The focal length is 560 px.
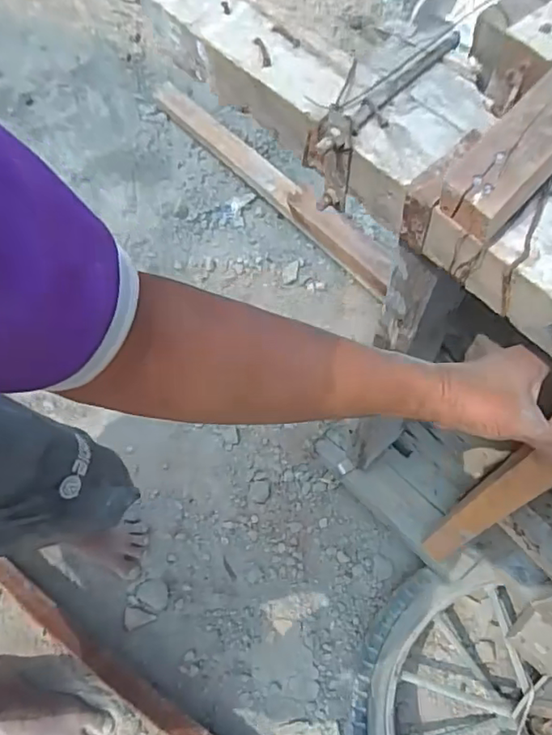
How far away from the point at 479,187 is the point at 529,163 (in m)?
0.033

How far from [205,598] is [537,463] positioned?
2.277ft

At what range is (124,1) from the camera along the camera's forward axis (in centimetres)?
166.0

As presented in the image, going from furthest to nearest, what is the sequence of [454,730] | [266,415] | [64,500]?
[454,730] > [64,500] > [266,415]

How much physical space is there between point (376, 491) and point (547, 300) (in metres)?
0.586

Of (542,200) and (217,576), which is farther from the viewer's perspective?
(217,576)

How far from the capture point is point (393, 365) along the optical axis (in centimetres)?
42.7

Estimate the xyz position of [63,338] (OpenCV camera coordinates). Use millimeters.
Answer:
(-99, -11, 288)

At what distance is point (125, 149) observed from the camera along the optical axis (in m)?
1.500

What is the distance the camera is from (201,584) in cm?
96.8

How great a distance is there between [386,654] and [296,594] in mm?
208

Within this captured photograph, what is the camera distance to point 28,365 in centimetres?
29.4

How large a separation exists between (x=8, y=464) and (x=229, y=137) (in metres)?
1.086

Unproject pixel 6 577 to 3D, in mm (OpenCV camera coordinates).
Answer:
(-432, 348, 927)

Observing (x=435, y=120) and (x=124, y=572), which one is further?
(x=124, y=572)

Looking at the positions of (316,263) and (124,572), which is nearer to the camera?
(124,572)

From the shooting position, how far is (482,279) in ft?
1.244

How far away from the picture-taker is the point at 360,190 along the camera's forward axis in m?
0.426

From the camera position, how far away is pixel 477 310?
66.9cm

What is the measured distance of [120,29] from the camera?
162.8 cm

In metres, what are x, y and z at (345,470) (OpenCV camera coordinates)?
(0.117, 0.175, 0.898)

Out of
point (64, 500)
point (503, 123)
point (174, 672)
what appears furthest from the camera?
point (174, 672)

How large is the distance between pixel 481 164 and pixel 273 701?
863mm
